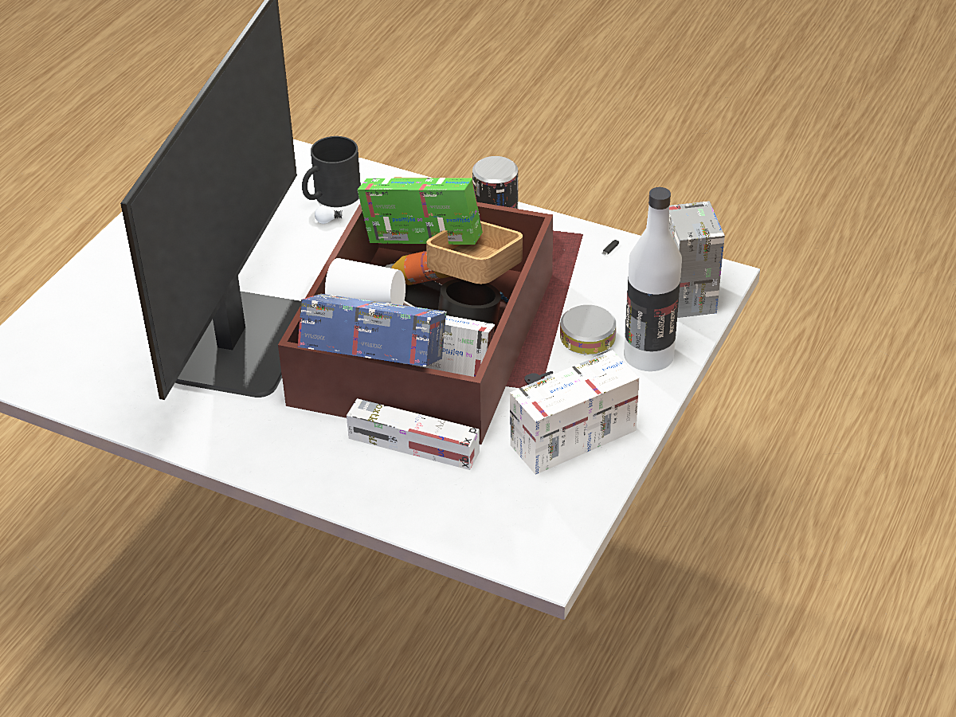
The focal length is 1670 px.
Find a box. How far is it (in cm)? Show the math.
Pixel: (420, 209)
Edge pixels: (362, 211), (478, 211)
Size in pixels = 478 - 362 = 116 px
True size: about 18.4 cm
Depth = focal length * true size / size in pixels = 1670 * 18.4 / 116 = 264.9 cm
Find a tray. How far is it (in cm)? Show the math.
Pixel: (477, 256)
Edge pixels: (427, 252), (522, 252)
Size in pixels = 522 - 427 = 95 px
True size: about 14.4 cm
Depth = focal length * true size / size in pixels = 1670 * 14.4 / 95 = 253.1 cm
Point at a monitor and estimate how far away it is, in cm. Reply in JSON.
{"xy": [217, 223], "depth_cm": 235.5}
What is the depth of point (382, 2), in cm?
455.7
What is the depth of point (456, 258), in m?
2.478
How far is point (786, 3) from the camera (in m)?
4.517
